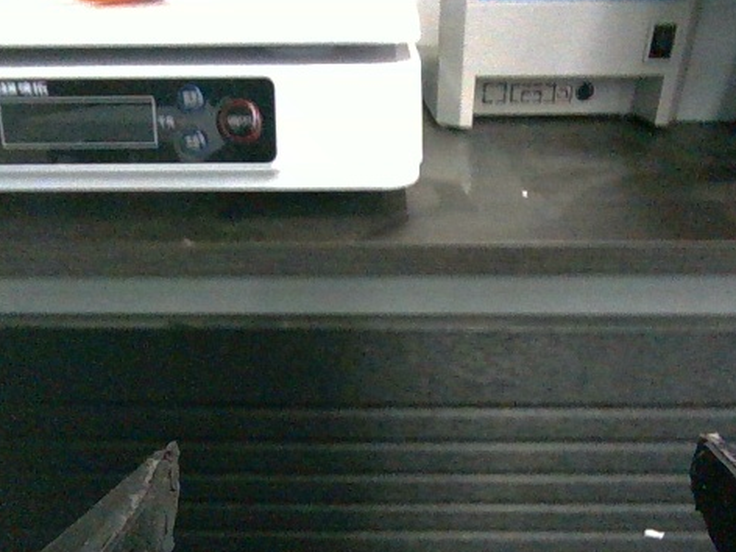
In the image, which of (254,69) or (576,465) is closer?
(254,69)

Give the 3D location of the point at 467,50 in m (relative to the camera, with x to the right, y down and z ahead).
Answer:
(0.067, -0.153, 0.442)

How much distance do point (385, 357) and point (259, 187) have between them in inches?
3.89

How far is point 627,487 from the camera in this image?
335 millimetres

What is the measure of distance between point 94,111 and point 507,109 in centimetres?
30.9

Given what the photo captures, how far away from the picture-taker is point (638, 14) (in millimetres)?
435

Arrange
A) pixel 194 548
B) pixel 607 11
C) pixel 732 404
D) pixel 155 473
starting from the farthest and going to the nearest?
pixel 607 11, pixel 194 548, pixel 732 404, pixel 155 473

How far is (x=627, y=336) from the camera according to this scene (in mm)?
299

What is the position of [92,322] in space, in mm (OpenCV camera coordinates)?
(-129, 22, 295)

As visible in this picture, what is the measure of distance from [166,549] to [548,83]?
44.4cm

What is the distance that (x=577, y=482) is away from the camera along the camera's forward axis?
33.4 centimetres

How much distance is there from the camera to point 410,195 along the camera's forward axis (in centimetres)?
34.3

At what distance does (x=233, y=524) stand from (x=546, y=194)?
253 millimetres

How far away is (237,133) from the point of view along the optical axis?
0.278 meters

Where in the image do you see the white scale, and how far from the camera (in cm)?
(328, 95), 27.9 cm

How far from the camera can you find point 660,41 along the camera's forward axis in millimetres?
443

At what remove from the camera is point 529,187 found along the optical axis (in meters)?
0.356

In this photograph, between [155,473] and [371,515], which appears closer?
[155,473]
